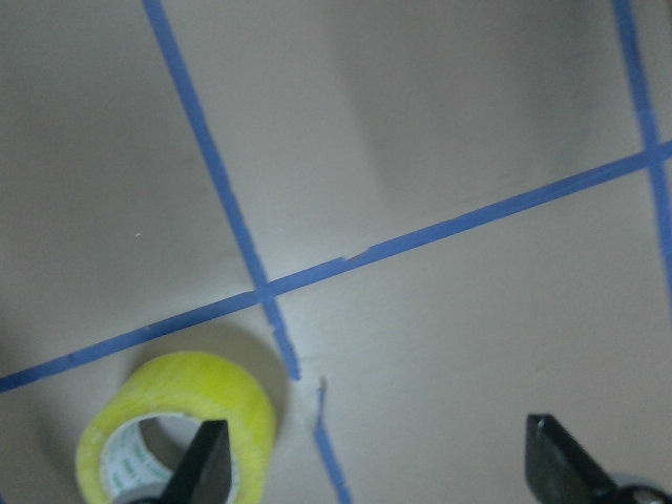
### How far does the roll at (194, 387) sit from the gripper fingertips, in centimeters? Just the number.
14.2

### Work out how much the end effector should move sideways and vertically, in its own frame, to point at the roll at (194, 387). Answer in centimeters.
left by 9.2, down by 2.7

